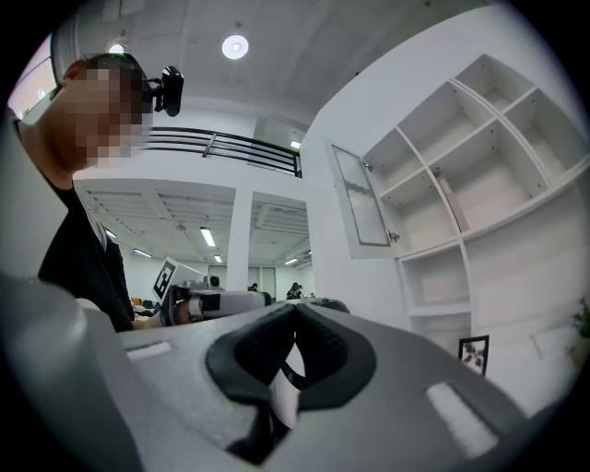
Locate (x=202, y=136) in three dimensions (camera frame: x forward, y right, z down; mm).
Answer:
(1903, -1656, -1752)

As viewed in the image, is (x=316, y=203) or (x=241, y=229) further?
(x=316, y=203)

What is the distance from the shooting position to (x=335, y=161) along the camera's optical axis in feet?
1.959

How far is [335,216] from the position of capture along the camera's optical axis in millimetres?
1365

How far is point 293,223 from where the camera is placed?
3050mm

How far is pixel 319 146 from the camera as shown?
69.80 inches

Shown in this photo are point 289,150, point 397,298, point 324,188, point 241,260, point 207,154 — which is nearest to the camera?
point 397,298

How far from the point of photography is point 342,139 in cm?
130.7

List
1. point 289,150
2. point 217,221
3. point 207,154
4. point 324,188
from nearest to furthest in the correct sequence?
point 324,188, point 207,154, point 289,150, point 217,221

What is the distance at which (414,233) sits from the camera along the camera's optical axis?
653 mm

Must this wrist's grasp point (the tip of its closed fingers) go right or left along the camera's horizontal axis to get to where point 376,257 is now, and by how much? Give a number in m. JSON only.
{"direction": "right", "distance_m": 0.313}

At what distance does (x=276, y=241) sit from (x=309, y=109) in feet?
13.596

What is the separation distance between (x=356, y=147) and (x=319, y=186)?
26.05 inches

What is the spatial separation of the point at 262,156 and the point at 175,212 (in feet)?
6.927

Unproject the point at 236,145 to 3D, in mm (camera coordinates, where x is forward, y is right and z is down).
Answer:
(2057, -1014, -1553)

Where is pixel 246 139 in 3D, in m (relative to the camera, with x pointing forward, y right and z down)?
(2.192, -0.893, -1.755)

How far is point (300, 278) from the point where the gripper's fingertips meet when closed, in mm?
5691

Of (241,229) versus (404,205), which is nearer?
(404,205)

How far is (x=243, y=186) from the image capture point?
1.660m

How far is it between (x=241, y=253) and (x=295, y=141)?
13.056 ft

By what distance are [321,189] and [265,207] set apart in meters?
1.000

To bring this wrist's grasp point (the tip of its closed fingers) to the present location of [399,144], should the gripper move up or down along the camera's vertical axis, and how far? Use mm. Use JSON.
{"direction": "up", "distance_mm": 594}

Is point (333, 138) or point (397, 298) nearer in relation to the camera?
point (397, 298)

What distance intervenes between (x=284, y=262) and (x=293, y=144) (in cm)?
405.7

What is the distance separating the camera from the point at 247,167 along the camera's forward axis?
177.4cm

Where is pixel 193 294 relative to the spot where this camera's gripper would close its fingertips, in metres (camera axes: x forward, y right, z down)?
(0.041, -0.124, 0.024)

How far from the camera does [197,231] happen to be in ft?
10.413
